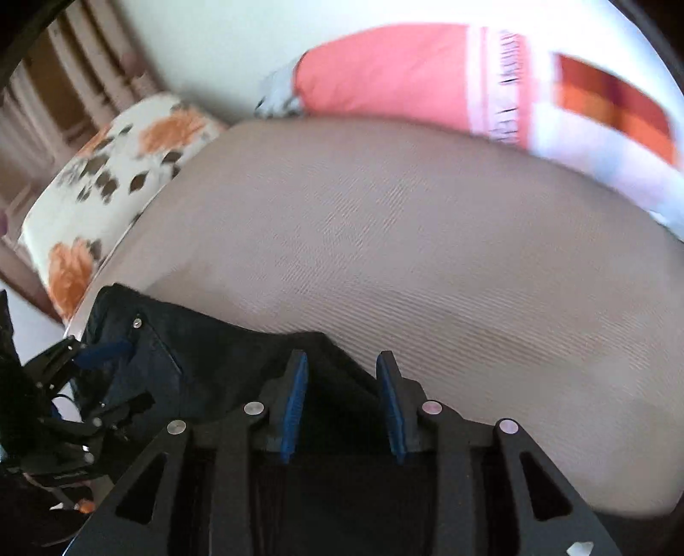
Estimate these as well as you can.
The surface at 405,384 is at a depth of 10 centimeters.
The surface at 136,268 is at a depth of 33 centimeters.
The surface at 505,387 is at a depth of 14 centimeters.
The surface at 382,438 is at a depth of 13 centimeters.
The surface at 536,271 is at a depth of 16 centimeters.
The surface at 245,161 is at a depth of 37 centimeters.
